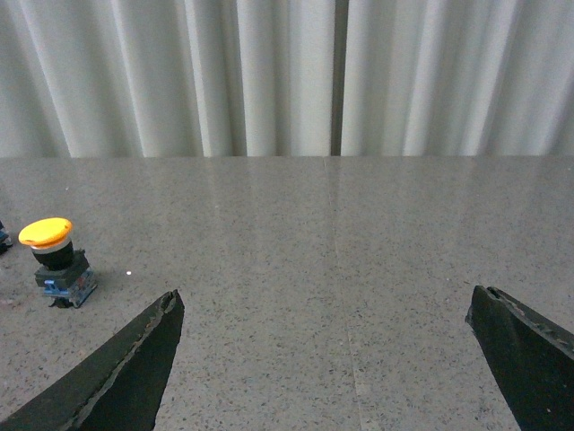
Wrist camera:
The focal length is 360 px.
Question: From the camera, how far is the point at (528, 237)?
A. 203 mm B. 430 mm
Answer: B

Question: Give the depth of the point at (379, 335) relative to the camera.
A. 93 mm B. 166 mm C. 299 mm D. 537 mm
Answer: C

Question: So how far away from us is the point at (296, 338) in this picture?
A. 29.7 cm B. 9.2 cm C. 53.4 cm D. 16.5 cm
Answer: A

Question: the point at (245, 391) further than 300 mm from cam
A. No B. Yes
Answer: A

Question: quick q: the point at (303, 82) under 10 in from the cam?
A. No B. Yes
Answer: A

